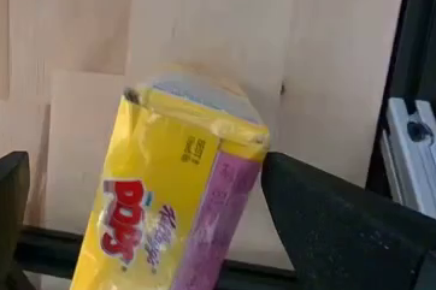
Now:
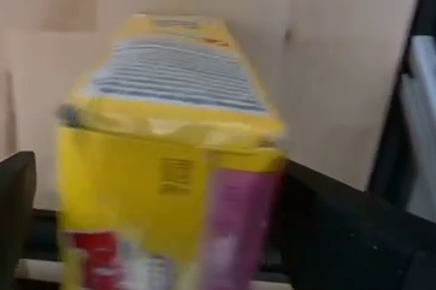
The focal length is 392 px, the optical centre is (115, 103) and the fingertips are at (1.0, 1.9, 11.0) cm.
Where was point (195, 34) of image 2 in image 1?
[214, 81]
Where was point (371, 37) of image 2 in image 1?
[354, 93]
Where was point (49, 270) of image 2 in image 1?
[60, 288]
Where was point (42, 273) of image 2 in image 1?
out of view
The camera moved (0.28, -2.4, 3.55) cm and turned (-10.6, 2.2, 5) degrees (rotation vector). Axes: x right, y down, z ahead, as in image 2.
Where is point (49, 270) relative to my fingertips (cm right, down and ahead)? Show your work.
Same point in image 1: (60, 288)
Lens distortion: small
Without the rotation = (60, 288) rotated by (10.6, -2.2, -5) degrees = (61, 211)
Parallax in y = 211 − 270 = -59 px
Pixels from centre = 211 − 103 = 108 px
Depth = (focal length × move down − pixels from centre × move ahead) / parallax = (392 × (-2.4) − 108 × 3.55) / (-59) = (-940.8 − 383.4) / (-59) = -1324.2 / (-59) = 22.4 cm
Right of the camera = (x − centre x) × depth / focal length = (49 − 115) × 22.4 / 392 = -3.8 cm
Down from the camera = (y − centre y) × depth / focal length = (270 − 103) × 22.4 / 392 = 9.5 cm
From the fingertips = (right, down, depth) − fingertips = (-3.8, 9.5, 22.4) − (1.0, 1.9, 11.0) = (-4.8, 7.6, 11.4) cm
If I closed now, would that point be between the fingertips? no
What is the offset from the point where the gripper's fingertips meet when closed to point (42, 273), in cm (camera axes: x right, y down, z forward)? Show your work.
Same point in image 1: out of view, so can't triangulate
Depth by eye ≈ 22.4 cm
Right of the camera = (x − centre x) × depth / focal length = (42 − 115) × 22.4 / 392 = -4.2 cm
Down from the camera = (y − centre y) × depth / focal length = (273 − 103) × 22.4 / 392 = 9.7 cm
From the fingertips = (right, down, depth) − fingertips = (-4.2, 9.7, 22.4) − (1.0, 1.9, 11.0) = (-5.2, 7.8, 11.4) cm
If I closed now, would that point be between the fingertips? no
